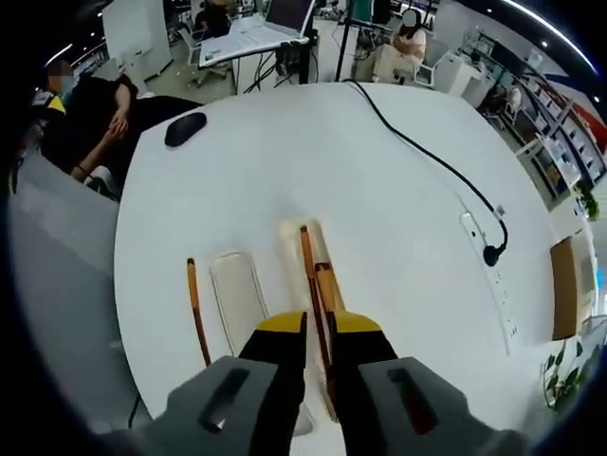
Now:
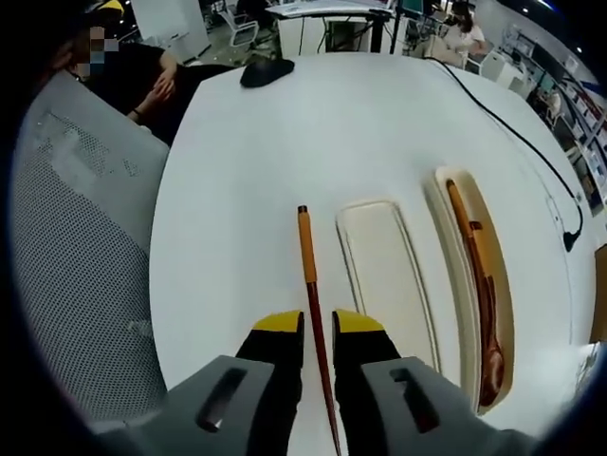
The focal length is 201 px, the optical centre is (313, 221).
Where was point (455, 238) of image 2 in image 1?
[301, 279]
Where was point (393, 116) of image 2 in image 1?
[271, 167]
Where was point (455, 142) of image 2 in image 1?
[332, 182]
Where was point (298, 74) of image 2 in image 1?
[210, 127]
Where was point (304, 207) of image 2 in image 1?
[191, 259]
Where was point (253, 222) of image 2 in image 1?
[166, 269]
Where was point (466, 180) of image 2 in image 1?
[318, 226]
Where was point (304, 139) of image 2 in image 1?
[197, 202]
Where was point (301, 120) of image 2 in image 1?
[198, 183]
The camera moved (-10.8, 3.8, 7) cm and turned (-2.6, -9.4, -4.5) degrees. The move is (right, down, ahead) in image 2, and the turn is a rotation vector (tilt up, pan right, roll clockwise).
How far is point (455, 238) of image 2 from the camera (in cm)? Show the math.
In image 1: (301, 279)
Lens distortion: too large to triangulate
Depth by eye ≈ 13.9 cm
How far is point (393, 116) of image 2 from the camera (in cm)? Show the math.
In image 1: (271, 167)
Lens distortion: too large to triangulate
Depth by eye ≈ 21.5 cm
